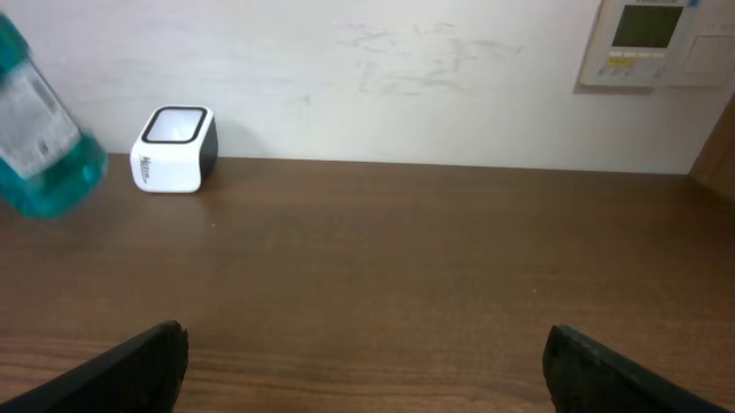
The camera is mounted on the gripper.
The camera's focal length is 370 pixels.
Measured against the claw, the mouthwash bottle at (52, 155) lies left.
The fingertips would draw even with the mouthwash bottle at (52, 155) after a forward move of 7.3 inches.
